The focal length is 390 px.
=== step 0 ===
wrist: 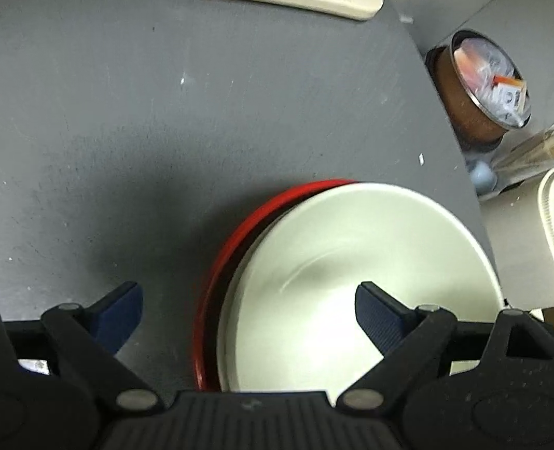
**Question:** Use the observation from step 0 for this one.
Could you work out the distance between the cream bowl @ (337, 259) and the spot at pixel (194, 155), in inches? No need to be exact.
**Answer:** 5 inches.

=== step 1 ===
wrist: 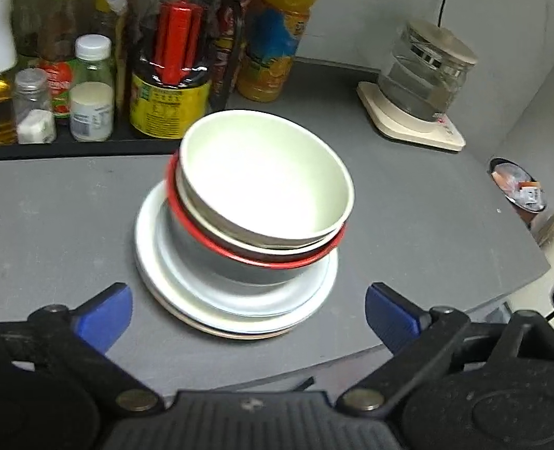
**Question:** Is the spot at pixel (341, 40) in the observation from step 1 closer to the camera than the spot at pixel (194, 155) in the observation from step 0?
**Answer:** Nope.

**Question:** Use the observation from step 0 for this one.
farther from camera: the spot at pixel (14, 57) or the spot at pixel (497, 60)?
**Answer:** The spot at pixel (497, 60).

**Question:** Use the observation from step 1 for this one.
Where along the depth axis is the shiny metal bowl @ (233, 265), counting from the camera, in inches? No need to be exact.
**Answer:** 12 inches.

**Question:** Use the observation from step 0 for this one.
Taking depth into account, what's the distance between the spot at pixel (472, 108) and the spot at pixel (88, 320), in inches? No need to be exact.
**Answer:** 28 inches.

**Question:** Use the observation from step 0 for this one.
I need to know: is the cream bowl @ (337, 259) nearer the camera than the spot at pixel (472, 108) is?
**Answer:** Yep.

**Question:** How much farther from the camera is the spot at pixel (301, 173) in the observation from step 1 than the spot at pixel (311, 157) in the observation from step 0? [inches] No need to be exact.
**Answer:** 3 inches.

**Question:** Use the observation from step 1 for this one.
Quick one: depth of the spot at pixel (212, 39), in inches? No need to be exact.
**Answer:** 16 inches.

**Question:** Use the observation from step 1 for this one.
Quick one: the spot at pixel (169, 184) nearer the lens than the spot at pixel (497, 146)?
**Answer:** Yep.

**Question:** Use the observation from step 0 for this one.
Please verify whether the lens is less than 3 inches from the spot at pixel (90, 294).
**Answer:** Nope.

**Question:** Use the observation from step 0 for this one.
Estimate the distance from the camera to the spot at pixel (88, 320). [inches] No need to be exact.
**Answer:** 4 inches.

